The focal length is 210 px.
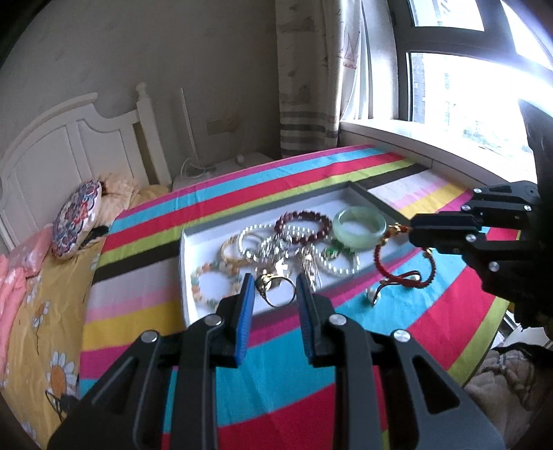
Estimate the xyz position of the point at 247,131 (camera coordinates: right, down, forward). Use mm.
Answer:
(-158, -538, 1104)

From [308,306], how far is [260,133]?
47.37 inches

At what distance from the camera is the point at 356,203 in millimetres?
344

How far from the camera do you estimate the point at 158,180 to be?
1002 mm

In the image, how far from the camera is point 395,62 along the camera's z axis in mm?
671

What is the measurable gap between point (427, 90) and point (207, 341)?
1.27 meters

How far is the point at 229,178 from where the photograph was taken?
0.51 m

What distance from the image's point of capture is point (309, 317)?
0.08 m

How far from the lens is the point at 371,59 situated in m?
0.63

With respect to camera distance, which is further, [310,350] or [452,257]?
[452,257]

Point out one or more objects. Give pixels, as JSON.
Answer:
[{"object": "thin gold ring", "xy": [275, 290]}]

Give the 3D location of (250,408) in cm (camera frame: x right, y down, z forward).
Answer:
(-2.1, 14.8, 12.7)

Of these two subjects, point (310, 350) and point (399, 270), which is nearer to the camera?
point (310, 350)

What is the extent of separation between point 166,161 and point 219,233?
90.9 centimetres

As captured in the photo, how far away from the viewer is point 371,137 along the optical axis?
637 millimetres

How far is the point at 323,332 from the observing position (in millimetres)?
76

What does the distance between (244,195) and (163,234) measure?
178mm

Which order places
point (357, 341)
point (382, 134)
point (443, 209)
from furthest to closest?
point (382, 134), point (443, 209), point (357, 341)
